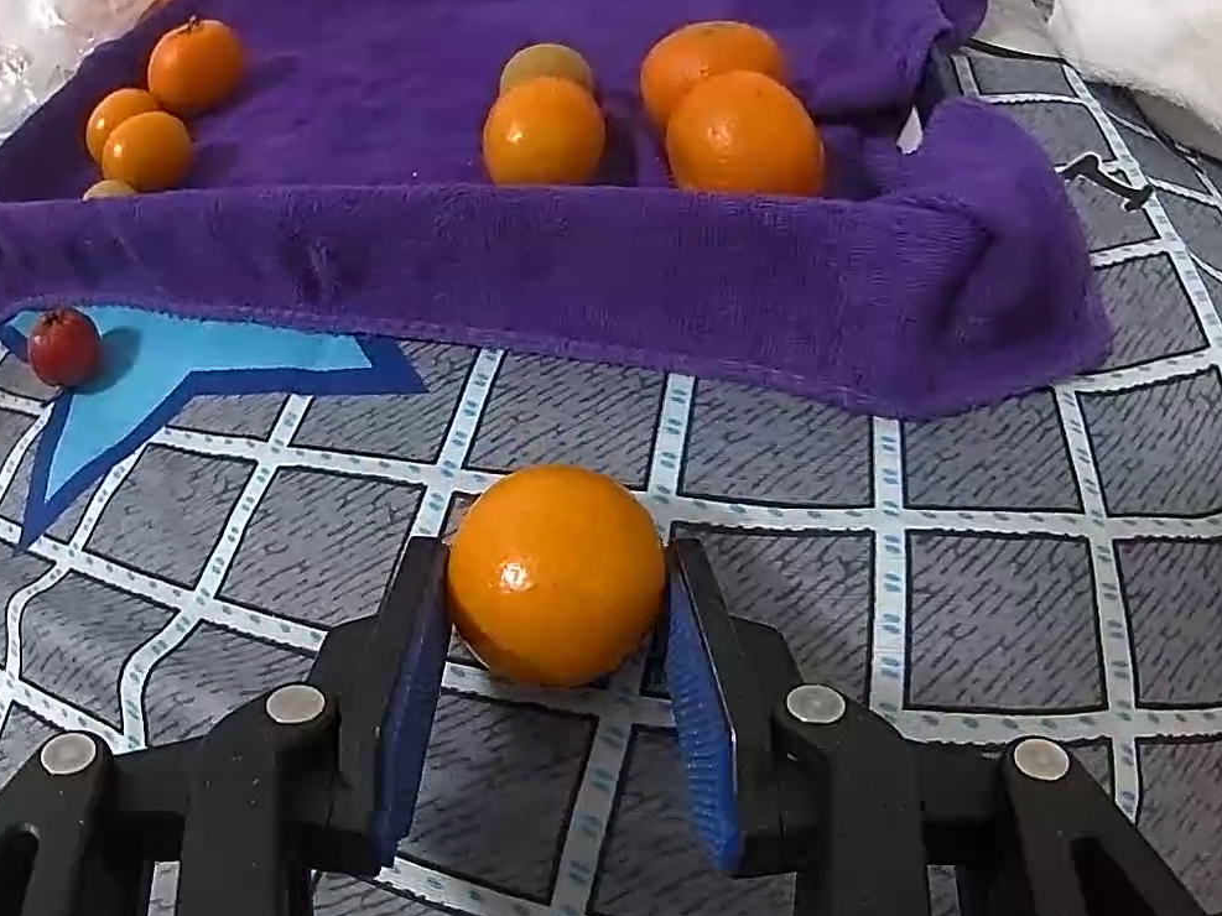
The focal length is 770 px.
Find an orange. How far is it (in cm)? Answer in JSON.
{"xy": [556, 560], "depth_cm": 10.2}
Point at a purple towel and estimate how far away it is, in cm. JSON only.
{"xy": [921, 291], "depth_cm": 12.9}
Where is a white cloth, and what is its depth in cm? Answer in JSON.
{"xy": [1169, 40], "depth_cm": 16.5}
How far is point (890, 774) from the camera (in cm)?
6.3
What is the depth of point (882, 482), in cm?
13.2
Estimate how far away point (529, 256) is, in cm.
15.4
